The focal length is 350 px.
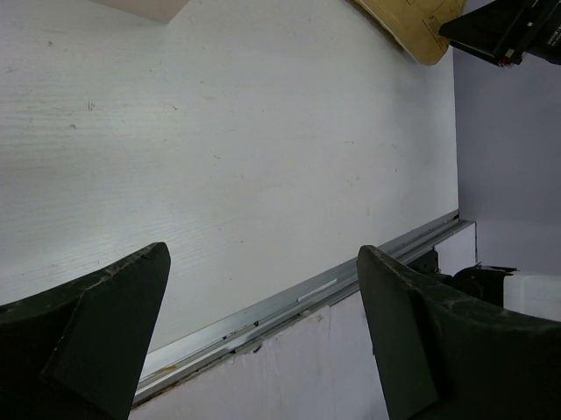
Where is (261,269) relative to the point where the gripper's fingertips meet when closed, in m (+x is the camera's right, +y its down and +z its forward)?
(-0.008, 0.042, 0.216)

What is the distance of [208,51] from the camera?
1.016 ft

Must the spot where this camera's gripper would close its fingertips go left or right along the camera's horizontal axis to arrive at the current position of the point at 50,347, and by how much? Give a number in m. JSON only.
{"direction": "left", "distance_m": 0.042}

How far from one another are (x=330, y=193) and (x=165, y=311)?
239 millimetres

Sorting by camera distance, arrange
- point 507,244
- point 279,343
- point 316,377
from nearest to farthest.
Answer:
point 279,343 → point 316,377 → point 507,244

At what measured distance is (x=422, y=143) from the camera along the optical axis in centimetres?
58.2

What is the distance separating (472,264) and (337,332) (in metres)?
0.46

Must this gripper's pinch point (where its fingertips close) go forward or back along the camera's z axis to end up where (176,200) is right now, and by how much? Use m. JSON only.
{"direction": "forward", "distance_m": 0.149}

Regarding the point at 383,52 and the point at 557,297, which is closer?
the point at 557,297

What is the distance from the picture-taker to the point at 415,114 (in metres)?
0.56

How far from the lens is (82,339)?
0.08m

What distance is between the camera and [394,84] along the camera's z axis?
20.19 inches

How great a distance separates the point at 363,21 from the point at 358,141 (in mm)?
160

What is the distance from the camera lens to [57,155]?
238 mm

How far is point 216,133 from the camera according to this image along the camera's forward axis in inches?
12.60

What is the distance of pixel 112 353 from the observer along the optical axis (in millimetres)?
99

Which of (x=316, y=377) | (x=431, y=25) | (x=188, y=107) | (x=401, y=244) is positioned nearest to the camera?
(x=188, y=107)

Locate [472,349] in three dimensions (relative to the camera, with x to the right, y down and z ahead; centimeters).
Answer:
(3.6, 2.5, 6.2)

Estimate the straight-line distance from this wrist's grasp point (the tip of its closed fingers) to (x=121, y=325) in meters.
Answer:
0.06

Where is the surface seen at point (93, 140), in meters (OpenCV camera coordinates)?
(-0.133, -0.054, 0.252)

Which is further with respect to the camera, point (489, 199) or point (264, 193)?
point (489, 199)

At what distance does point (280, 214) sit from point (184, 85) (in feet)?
0.53

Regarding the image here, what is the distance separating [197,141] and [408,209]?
386mm

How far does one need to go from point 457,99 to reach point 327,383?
60.2 cm

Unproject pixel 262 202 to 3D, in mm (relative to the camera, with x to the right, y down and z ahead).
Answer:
(-12, -11, 361)

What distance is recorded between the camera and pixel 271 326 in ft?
1.26
